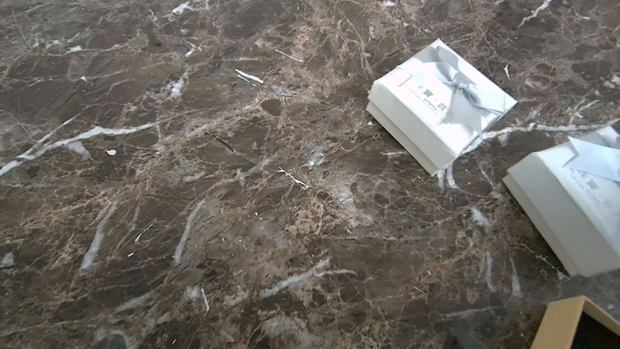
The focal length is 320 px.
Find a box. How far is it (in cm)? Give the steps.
Position in the image: (435, 103)
Endpoints: (400, 64), (474, 139)
Size in the image = √((474 − 400)² + (139 − 64)²) = 105 px
Real size ≈ 7.0 cm
Depth = focal length × real size ÷ size in the image = 320 × 7.0 ÷ 105 = 21.3 cm
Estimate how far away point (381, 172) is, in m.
0.234
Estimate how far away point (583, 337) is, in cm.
17.6
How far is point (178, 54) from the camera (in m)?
0.271
